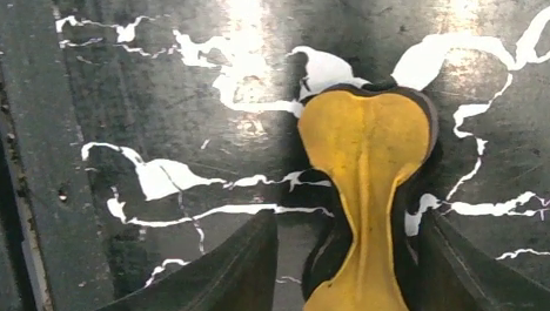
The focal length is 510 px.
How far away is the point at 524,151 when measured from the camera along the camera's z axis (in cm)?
14.8

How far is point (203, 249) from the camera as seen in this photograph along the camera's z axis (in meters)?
0.18

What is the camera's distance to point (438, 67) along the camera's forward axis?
14.5 cm

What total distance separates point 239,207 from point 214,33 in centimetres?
5.5

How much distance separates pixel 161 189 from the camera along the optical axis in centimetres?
17.2

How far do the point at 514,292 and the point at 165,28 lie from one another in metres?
0.12

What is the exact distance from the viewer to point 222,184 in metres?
0.17

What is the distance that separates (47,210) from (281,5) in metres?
0.11

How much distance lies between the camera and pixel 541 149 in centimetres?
14.7

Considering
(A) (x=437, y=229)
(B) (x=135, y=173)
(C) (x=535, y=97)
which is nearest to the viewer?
(A) (x=437, y=229)

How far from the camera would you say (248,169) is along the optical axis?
16.5cm

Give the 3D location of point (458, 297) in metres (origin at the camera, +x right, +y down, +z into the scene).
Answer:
(0.033, 0.025, 0.087)

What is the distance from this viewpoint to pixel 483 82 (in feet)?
0.47

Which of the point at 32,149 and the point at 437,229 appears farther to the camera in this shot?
the point at 32,149

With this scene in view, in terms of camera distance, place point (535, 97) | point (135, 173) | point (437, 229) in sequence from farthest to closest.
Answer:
point (135, 173) → point (535, 97) → point (437, 229)

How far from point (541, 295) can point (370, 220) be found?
59mm

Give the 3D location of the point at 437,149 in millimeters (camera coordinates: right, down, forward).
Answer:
(50, -2, 152)

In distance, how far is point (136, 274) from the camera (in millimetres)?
183

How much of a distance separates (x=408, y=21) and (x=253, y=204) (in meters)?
0.07

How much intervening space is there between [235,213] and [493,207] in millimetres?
83

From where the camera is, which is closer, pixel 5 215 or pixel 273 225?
pixel 273 225

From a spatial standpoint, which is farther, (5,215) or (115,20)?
(5,215)

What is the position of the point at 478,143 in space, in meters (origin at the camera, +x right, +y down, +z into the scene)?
(0.063, -0.004, 0.149)
